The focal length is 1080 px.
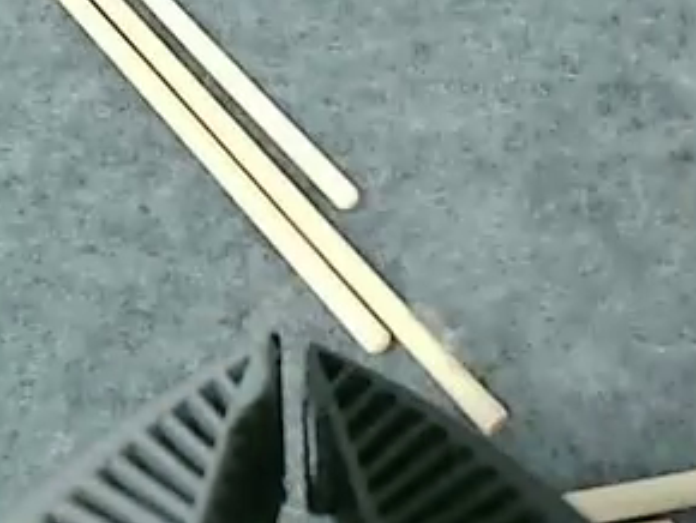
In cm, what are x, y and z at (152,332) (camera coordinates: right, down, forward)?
(-3.6, 1.3, 20.5)

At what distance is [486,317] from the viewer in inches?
7.92

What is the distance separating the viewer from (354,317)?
0.655ft

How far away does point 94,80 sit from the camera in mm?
237

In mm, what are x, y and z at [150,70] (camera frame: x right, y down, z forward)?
(-43, -42, 236)

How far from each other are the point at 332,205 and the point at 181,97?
4.3 cm

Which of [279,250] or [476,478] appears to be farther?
[279,250]

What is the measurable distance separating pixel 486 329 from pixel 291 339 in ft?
0.12

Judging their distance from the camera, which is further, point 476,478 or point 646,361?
point 646,361

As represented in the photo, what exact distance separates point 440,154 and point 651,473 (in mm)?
75

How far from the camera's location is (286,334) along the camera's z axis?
0.20 m

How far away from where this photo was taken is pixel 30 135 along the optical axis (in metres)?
0.23

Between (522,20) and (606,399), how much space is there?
0.297ft

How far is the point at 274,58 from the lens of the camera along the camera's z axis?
237 millimetres

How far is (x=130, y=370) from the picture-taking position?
20.1cm

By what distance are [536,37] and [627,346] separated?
0.08m

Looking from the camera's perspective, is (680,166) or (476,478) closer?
(476,478)

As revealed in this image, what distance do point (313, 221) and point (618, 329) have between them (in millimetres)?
61

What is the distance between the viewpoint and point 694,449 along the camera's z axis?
186 mm

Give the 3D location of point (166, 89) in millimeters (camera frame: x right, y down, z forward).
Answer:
(-39, -37, 232)

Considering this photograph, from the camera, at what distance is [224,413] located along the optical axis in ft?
0.38
